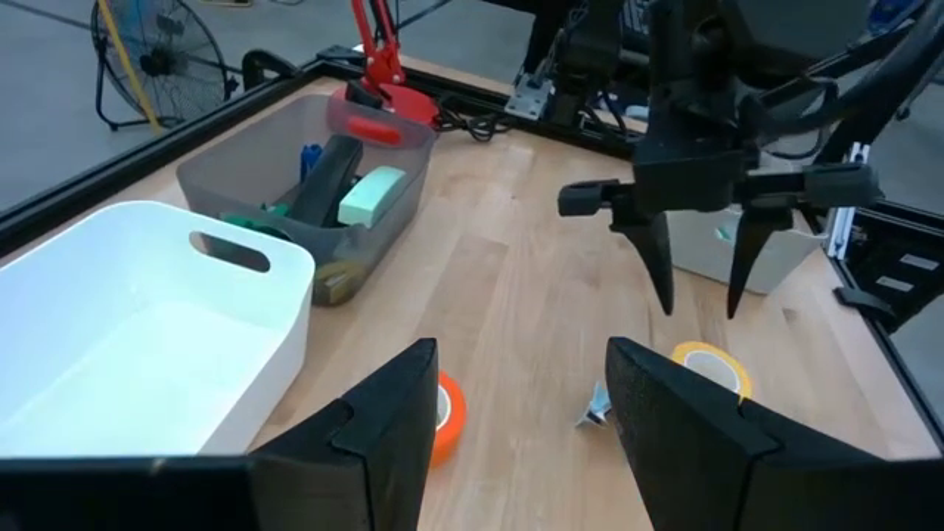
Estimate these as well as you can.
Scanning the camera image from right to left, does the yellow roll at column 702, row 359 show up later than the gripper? no
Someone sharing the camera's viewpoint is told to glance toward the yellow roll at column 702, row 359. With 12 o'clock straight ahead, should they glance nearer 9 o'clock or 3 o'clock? 3 o'clock
